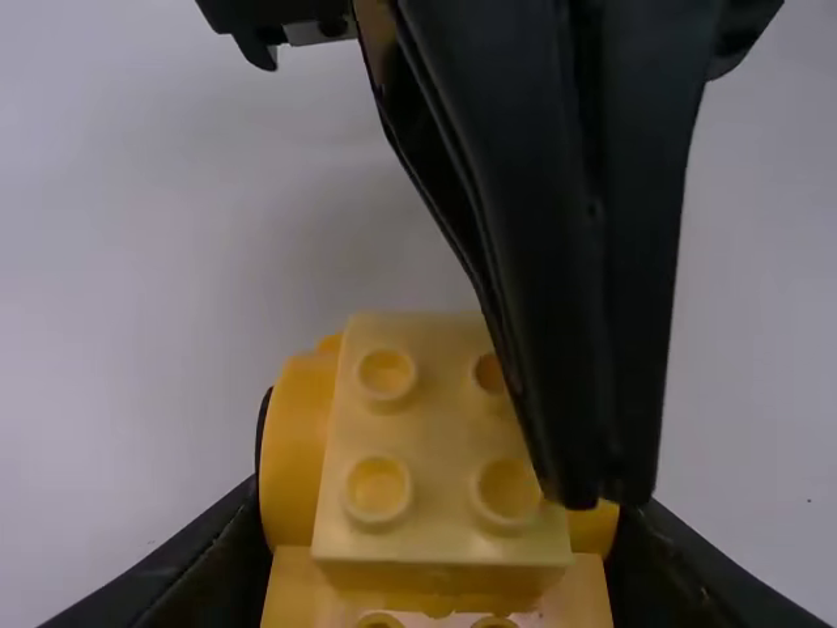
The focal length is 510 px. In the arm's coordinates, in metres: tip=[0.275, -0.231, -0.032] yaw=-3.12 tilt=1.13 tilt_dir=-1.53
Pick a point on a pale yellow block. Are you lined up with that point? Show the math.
Pale yellow block: pixel (434, 452)
Spot straight below the gripper: (432, 504)
Offset right in the picture ~ 0.002 m
Offset up in the picture ~ -0.004 m
Picture right, in the arm's axes = (cos(yaw), sin(yaw)) = (cos(-3.12), sin(-3.12)) = (-1.000, -0.022)
Picture up, in the arm's axes = (-sin(yaw), cos(yaw)) = (0.022, -1.000)
Move = offset right * picture right + offset up * picture up = 0.002 * (-1.000, -0.022) + (-0.004) * (0.022, -1.000) = (-0.002, 0.004) m
Target = tip + move = (0.275, -0.231) + (-0.002, 0.004) = (0.273, -0.227) m
Distance to move = sqrt((-0.002)**2 + 0.004**2) = 0.004 m
Lined up (within 0.02 m)? 0.004 < 0.02, so yes
